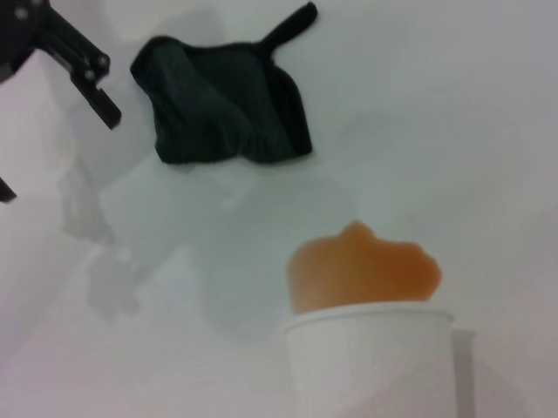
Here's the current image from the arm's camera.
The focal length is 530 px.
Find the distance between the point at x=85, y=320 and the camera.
roughly 29.9 cm

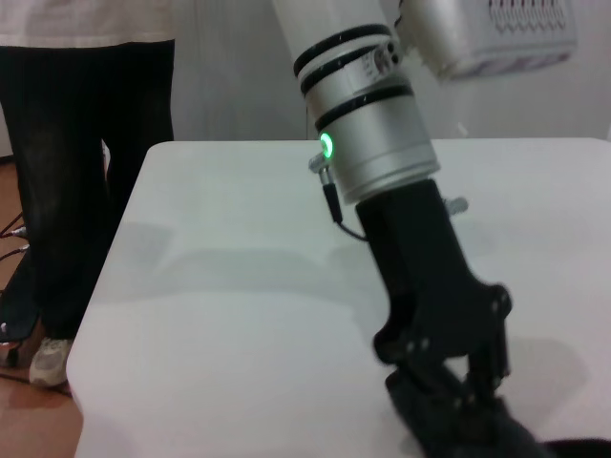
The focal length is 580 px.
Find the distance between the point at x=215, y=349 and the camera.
roughly 41.2 cm

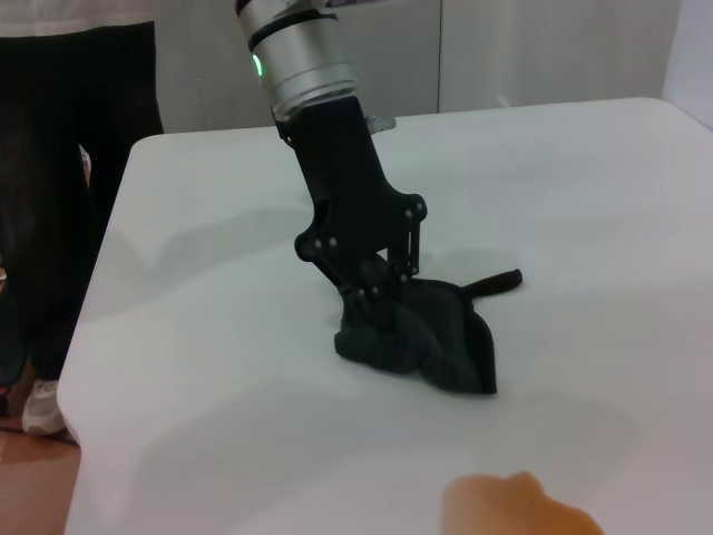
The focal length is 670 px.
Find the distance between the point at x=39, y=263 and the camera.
roughly 115.0 cm

